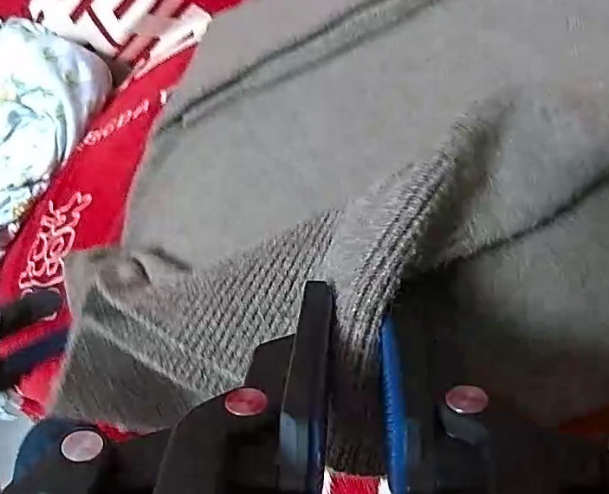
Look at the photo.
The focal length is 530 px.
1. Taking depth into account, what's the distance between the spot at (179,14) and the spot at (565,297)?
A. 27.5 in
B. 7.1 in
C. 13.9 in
A.
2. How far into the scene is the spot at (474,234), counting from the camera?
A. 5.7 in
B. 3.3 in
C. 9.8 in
A.
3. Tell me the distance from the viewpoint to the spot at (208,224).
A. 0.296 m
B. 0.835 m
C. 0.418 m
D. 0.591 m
A.
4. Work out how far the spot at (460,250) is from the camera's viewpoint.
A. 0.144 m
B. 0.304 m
A.
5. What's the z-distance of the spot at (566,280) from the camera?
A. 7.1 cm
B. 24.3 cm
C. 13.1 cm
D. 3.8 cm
C.
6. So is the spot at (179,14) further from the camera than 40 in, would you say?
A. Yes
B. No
B.
